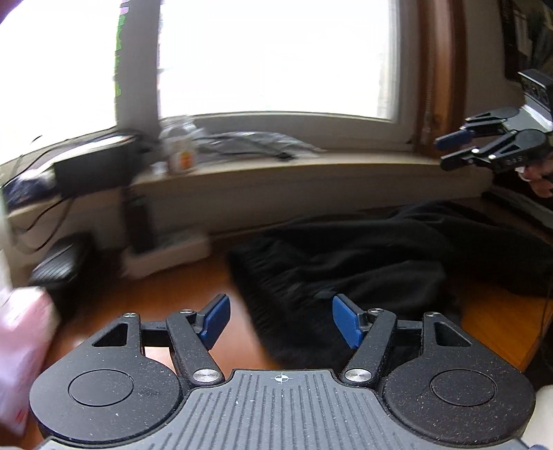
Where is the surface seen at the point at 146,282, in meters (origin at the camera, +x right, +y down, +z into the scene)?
(-0.185, 0.065, 0.313)

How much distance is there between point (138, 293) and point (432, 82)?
810 mm

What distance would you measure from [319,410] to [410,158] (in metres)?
0.64

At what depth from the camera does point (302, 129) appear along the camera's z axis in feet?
1.70

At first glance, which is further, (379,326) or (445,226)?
(445,226)

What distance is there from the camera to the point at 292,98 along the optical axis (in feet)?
1.66

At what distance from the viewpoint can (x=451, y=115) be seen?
0.52m

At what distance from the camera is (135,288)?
0.981 ft

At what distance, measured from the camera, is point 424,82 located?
21.88 inches

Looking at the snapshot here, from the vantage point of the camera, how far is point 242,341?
0.24 metres

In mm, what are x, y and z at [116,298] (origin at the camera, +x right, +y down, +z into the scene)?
(-214, 82, 278)

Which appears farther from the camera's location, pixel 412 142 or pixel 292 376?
pixel 412 142

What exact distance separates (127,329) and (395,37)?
31.12 inches

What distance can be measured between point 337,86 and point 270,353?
22.17 inches

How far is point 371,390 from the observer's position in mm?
52

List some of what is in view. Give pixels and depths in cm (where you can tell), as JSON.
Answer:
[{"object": "windowsill", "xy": [277, 166], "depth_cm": 39.2}, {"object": "wooden table", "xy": [166, 301], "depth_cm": 28.7}, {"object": "black trousers", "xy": [363, 263]}]

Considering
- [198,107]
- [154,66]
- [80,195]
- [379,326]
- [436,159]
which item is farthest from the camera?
[436,159]

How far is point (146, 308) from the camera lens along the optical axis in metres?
0.27
